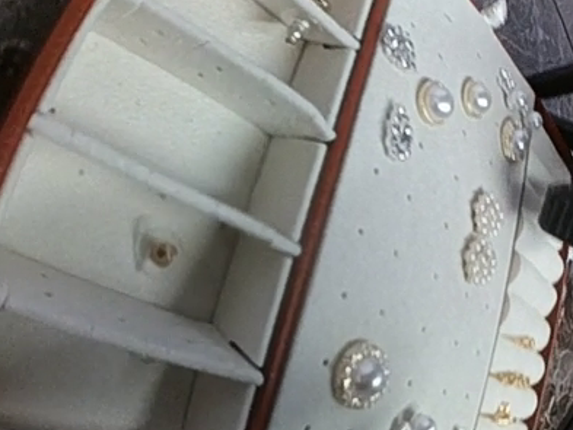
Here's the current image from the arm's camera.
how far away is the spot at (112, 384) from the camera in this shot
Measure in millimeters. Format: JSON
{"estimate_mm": 83}
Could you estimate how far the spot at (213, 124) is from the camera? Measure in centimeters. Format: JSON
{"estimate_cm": 10.0}
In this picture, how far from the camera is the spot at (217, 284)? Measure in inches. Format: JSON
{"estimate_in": 3.9}
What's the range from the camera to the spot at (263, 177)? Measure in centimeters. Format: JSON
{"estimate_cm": 10.5}
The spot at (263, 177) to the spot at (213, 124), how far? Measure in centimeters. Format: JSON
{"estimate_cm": 1.5}
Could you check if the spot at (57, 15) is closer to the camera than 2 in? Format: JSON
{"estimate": false}
